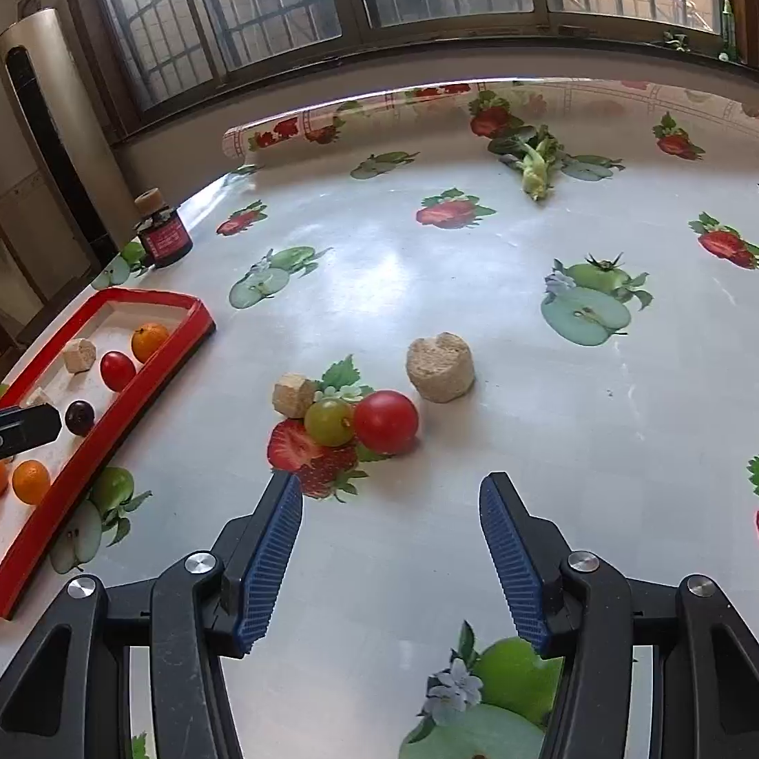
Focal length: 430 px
Input: the red tomato near x=386, y=418 how wide
Output: The width across the red tomato near x=386, y=418 works out to 3.2 centimeters.
Input: What distance is the orange near x=30, y=476 from the camera at?
Output: The range from the camera to the orange near x=30, y=476 is 21.8 centimeters.
